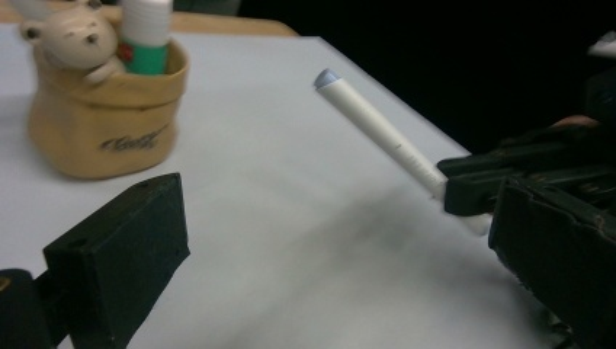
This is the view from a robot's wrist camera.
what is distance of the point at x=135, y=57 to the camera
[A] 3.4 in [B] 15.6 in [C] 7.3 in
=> [C] 7.3 in
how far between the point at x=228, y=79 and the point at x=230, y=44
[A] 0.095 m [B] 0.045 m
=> [A] 0.095 m
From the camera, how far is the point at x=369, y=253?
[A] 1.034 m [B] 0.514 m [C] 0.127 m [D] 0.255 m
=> [D] 0.255 m
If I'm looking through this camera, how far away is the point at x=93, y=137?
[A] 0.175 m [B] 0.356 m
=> [A] 0.175 m
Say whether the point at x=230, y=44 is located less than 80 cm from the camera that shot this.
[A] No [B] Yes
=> [B] Yes
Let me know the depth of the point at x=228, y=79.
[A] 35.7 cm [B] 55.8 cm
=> [A] 35.7 cm
